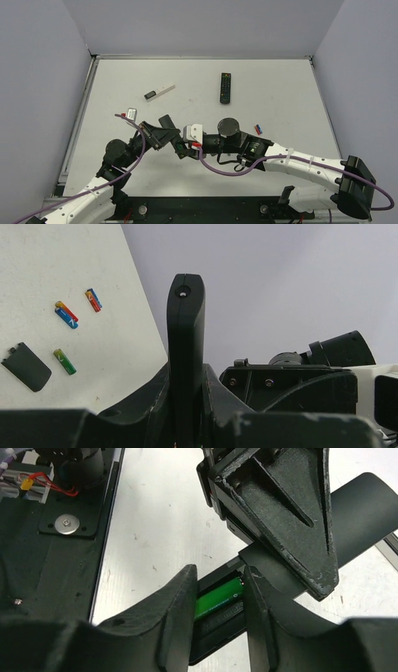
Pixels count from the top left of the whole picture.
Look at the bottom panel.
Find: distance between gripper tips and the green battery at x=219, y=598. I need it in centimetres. Close to 1.3 cm.
